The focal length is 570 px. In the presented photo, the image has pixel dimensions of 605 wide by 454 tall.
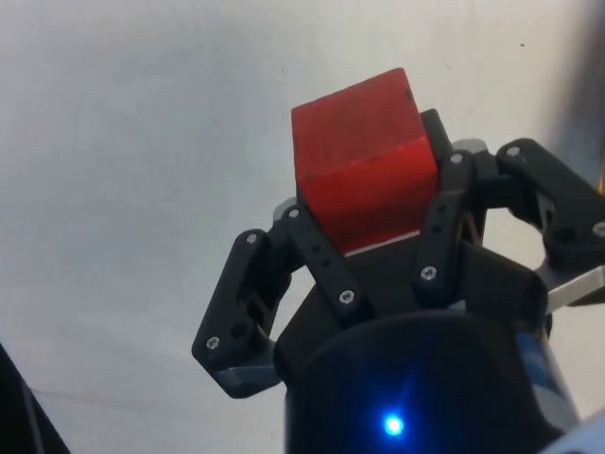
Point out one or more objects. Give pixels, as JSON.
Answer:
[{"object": "cube", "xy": [364, 170]}]

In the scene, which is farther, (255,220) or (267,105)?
(255,220)

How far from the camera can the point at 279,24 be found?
360 mm

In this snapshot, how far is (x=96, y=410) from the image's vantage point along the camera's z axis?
2.079ft

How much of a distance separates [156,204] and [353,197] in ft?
0.986

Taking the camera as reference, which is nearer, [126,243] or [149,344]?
[126,243]

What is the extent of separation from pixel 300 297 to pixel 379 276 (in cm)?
38.7

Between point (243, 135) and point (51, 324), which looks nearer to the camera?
point (243, 135)

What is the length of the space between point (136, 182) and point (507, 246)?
0.316m

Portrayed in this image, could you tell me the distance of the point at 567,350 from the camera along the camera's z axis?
61.4 cm

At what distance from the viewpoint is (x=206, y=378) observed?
1.997 ft

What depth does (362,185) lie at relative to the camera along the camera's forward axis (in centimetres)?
17.6

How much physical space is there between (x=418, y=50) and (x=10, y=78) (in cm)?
26.5

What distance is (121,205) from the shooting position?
0.447 m

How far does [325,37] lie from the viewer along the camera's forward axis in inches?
14.48

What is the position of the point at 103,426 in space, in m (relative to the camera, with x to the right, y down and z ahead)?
(-0.227, 0.213, 0.655)

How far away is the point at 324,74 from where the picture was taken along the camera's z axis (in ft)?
1.262

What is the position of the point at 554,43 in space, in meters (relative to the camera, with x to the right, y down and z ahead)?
(0.164, -0.127, 0.381)
